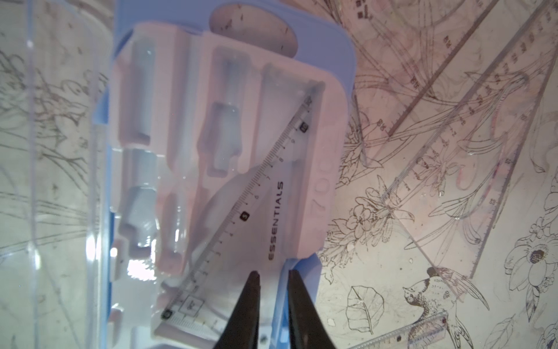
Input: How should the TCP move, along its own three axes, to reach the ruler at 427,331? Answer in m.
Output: You'd move 0.14m to the right, 0.11m down and 0.04m forward.
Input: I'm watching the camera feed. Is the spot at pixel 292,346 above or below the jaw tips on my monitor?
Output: The spot at pixel 292,346 appears below the jaw tips in the photo.
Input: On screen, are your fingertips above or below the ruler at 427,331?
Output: In the image, the fingertips are above the ruler at 427,331.
